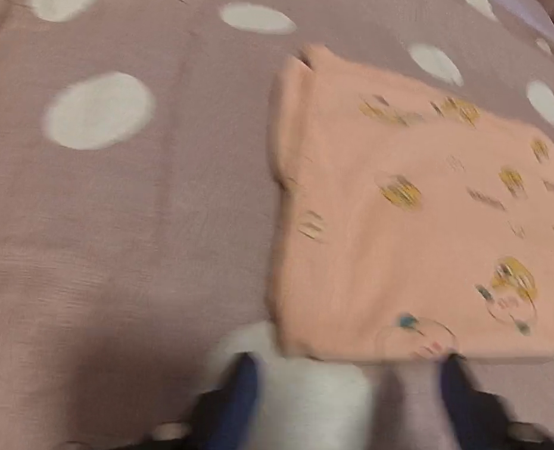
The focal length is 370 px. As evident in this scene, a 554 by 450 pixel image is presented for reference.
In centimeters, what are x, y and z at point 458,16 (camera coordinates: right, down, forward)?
(21.5, -28.0, 37.7)

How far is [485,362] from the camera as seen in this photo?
0.481 ft

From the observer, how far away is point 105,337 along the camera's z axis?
121 mm

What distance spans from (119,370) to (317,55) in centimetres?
25.7

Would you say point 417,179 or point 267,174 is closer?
point 267,174

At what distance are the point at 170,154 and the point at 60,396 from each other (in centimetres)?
12.3

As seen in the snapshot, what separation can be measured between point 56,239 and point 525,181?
32.7cm

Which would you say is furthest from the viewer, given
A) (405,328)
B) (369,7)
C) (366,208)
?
(369,7)

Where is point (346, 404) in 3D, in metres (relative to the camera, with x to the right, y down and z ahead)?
(0.024, 0.067, 0.123)

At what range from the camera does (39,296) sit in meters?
0.123

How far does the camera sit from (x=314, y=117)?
217 millimetres

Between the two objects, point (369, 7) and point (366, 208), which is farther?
point (369, 7)

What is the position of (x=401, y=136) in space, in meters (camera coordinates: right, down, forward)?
(0.083, -0.063, 0.236)

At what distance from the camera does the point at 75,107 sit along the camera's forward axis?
0.615 ft

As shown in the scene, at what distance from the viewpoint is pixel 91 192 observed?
15.5cm

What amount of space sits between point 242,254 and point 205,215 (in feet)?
0.084

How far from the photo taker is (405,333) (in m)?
0.146

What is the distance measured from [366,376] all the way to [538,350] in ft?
0.376

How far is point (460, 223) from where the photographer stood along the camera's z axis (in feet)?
0.658

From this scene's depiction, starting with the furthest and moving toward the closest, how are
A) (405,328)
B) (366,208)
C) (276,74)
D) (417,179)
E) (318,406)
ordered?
(276,74), (417,179), (366,208), (405,328), (318,406)

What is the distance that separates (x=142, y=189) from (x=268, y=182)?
63 mm

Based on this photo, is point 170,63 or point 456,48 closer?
point 170,63

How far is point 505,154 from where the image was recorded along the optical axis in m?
0.267
